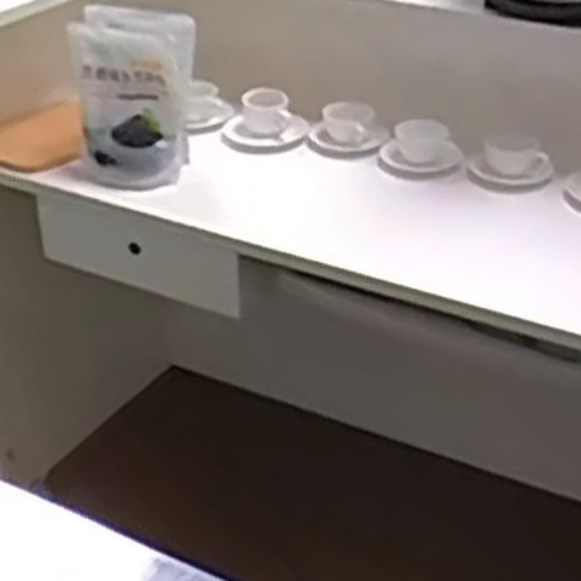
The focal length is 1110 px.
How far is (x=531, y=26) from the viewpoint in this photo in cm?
174.0

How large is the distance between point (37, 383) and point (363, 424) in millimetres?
692

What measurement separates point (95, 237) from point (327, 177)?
0.432m

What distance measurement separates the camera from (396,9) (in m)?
1.922

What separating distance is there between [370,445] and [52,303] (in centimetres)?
83.1

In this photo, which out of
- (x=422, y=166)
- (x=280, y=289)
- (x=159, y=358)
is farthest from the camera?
(x=159, y=358)

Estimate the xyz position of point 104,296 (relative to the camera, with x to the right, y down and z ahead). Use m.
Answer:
(-0.371, 0.009, 2.279)

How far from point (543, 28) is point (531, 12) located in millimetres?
32

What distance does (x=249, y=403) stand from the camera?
8.760ft

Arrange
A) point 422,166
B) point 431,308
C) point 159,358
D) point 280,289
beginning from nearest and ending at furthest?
point 431,308 < point 280,289 < point 422,166 < point 159,358

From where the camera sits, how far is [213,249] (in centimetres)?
167.0

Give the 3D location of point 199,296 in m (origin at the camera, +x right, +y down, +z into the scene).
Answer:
(-0.139, 0.008, 1.745)

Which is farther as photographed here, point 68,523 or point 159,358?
point 159,358

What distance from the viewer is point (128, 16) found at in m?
1.810

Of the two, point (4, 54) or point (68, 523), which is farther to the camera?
point (4, 54)

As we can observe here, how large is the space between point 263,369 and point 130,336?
28.9 cm

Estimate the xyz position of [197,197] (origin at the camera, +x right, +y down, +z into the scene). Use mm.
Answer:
(-151, -153, 1837)

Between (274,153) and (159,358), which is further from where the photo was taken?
(159,358)

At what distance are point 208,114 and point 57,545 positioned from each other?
1104mm

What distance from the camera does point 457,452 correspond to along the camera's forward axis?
2305 mm

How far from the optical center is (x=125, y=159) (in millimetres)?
1773

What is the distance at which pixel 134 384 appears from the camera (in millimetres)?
2470

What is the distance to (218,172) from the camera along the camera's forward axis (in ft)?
6.675
